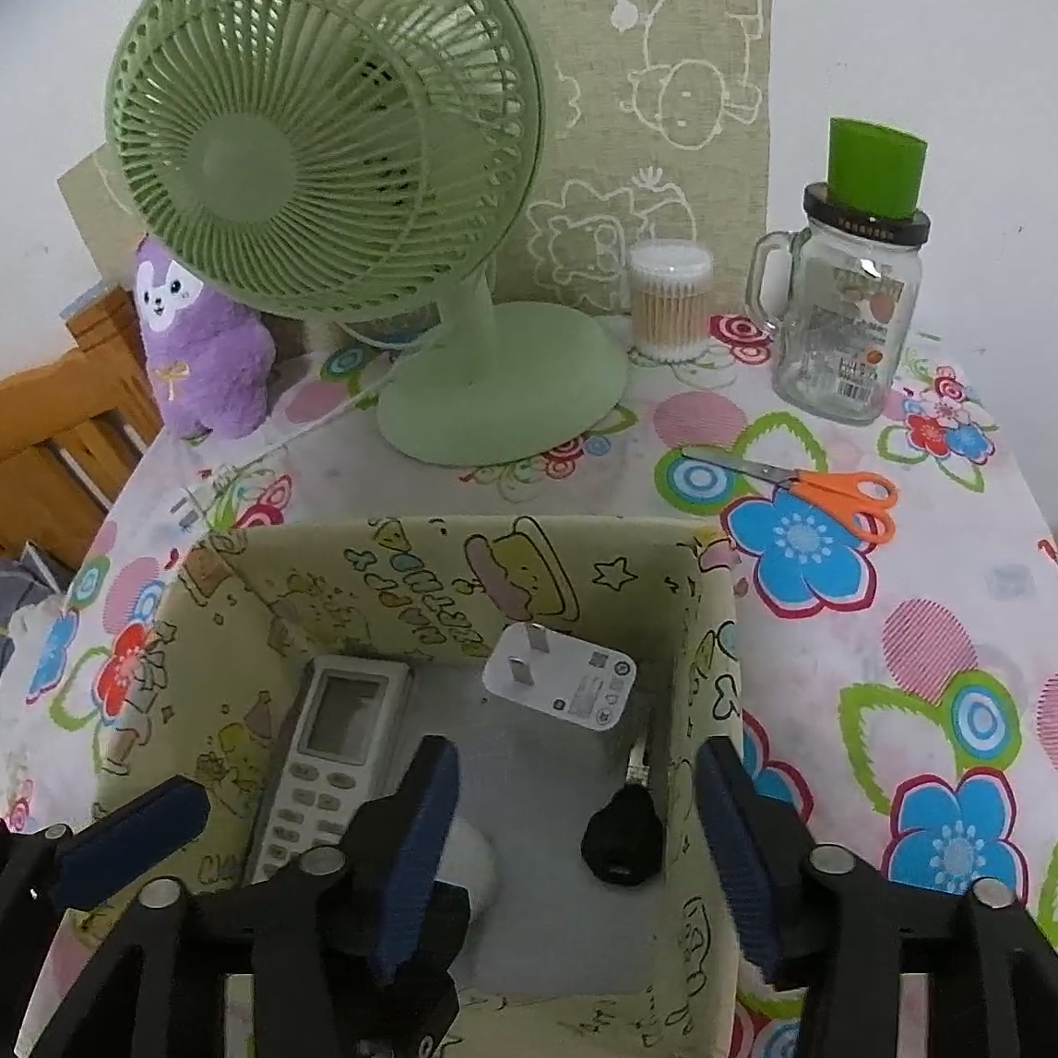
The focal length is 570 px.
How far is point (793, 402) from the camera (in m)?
0.329
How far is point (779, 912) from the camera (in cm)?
6.9
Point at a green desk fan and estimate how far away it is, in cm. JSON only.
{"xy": [359, 188], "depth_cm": 15.3}
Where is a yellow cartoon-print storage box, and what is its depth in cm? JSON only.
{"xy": [433, 566], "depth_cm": 18.9}
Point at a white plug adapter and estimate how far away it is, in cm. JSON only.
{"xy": [562, 682], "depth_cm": 17.9}
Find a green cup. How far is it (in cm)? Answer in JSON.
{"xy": [876, 169], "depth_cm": 18.7}
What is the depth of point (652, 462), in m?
0.315
